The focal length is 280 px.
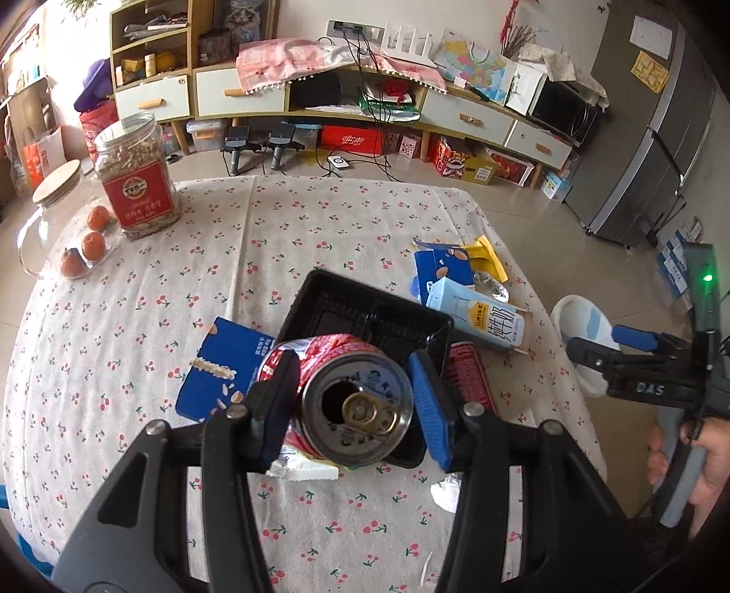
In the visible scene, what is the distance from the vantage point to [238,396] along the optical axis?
190 millimetres

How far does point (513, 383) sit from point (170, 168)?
1310 mm

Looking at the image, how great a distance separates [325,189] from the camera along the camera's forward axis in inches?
15.95

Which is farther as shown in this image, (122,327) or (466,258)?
(466,258)

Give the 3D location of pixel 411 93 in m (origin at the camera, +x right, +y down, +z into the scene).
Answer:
(0.252, -0.830, 0.981)

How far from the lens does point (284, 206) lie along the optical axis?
36.8 cm

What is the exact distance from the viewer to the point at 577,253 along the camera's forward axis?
1064 millimetres

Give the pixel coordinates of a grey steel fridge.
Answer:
(657, 137)

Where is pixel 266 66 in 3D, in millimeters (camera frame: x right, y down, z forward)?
(-312, -796, 746)

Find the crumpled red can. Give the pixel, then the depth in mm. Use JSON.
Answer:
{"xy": [351, 402], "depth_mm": 98}

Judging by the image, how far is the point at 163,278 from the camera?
265mm

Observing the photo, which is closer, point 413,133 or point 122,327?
point 122,327

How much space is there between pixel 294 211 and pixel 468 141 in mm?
1329

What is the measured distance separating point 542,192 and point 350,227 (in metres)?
1.650

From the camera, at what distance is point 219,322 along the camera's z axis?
0.222 metres

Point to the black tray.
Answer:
(366, 309)

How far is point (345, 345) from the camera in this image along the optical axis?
0.357ft

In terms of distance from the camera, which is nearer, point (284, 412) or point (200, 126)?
point (284, 412)

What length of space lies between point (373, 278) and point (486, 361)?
15.7 cm

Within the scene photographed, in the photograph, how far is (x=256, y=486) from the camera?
0.168m
